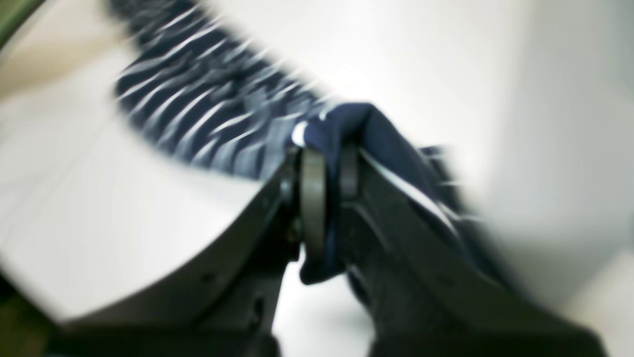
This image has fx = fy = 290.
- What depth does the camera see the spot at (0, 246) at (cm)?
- 32.5 centimeters from the camera.
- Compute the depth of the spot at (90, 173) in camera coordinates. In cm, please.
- Roughly 34.5 centimeters.
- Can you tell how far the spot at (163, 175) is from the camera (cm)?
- I'd say 33.7 centimeters.
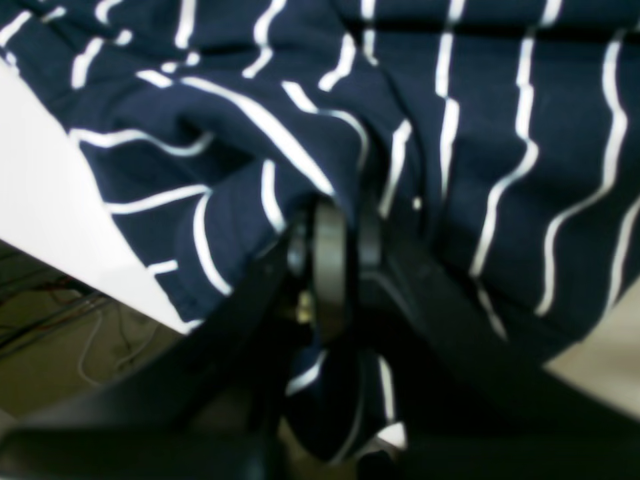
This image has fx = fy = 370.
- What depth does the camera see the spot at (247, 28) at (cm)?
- 13.1 centimeters from the camera.
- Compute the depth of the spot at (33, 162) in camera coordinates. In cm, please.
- Roughly 17.0 centimeters.
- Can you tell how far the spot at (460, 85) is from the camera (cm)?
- I'd say 12.4 centimeters.
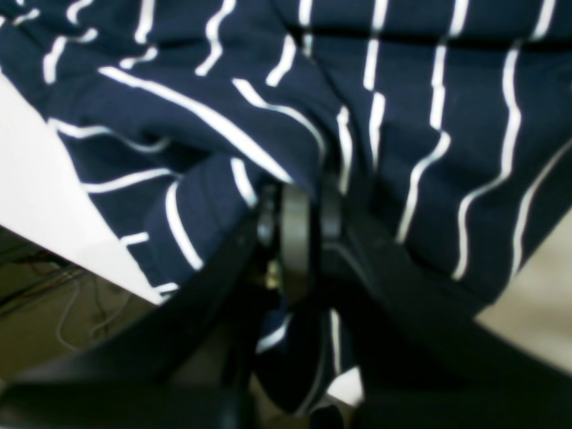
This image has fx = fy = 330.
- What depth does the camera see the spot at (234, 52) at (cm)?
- 13.6 centimeters from the camera.
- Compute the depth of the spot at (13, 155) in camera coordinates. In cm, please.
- Roughly 17.2 centimeters.
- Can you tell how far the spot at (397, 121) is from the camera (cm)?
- I'd say 12.8 centimeters.
